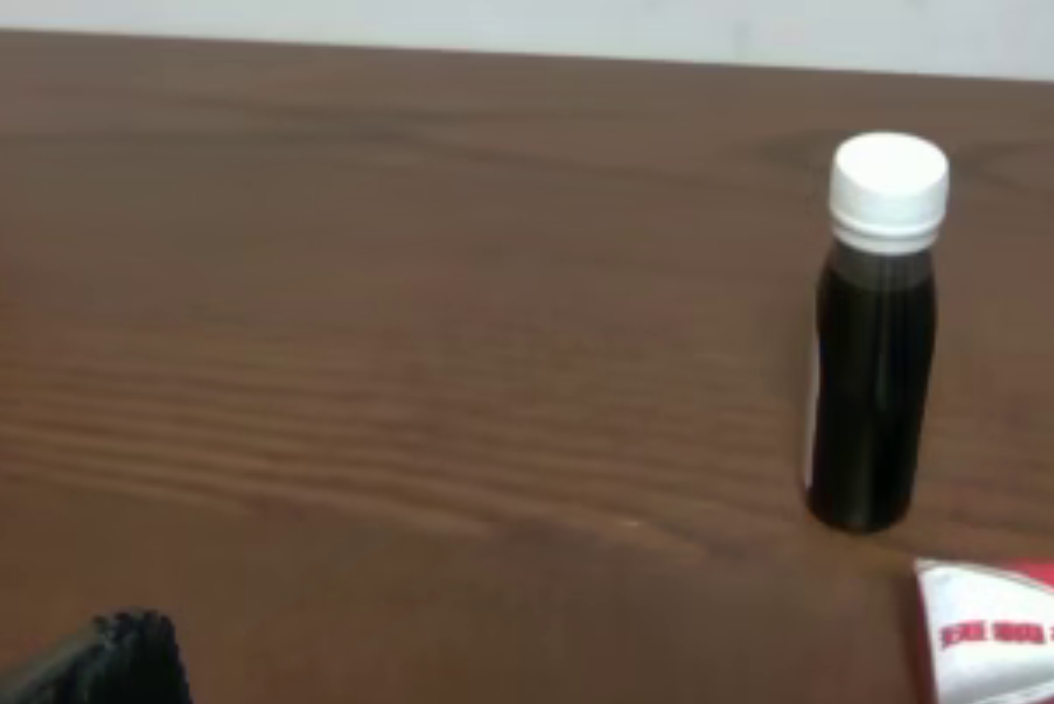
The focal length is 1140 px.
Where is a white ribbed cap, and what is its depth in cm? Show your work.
Position in the image: (891, 169)
Edges: (831, 194), (947, 194)
Size in pixels = 947 − 831 = 116 px
Actual size ≈ 2.9 cm
Distance = focal length × actual size / size in pixels = 1140 × 2.9 / 116 = 28.5 cm
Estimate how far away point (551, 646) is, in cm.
29.9
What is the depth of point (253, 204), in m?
0.50
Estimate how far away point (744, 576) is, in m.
0.32
